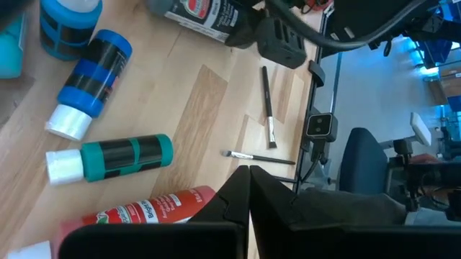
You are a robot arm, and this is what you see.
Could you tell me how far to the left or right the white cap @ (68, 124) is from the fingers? Left by 13.8 cm
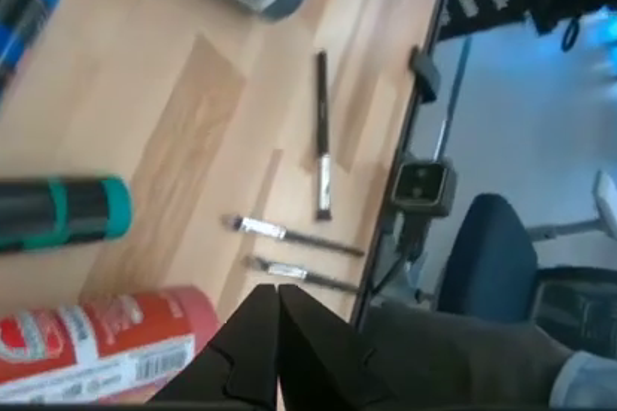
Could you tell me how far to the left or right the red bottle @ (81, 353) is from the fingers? Left by 7.7 cm
